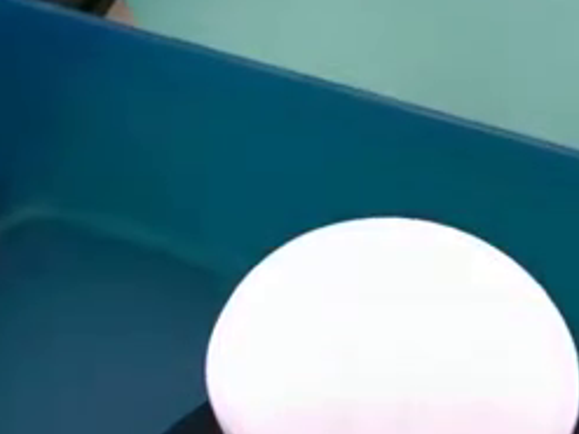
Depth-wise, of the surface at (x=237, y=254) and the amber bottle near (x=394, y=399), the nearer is the amber bottle near (x=394, y=399).
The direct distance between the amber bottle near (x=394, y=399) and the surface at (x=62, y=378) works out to 114 millimetres.
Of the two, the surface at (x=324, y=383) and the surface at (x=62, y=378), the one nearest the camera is the surface at (x=324, y=383).
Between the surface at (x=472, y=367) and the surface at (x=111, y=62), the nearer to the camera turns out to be the surface at (x=472, y=367).
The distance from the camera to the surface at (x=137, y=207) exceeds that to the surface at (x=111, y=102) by 27 millimetres.
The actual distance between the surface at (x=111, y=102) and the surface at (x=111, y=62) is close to 12 millimetres.
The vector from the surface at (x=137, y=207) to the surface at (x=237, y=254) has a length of 27 millimetres.
